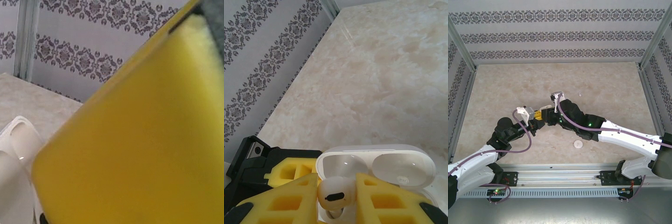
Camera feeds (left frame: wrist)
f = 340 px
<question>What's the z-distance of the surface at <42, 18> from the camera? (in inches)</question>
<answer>34.3</answer>
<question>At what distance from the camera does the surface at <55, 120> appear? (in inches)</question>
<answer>26.9</answer>
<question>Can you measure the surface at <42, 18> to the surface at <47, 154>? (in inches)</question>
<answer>34.0</answer>
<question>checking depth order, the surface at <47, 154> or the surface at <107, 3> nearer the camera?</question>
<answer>surface at <47, 154></answer>
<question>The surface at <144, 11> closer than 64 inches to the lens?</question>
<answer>Yep.</answer>
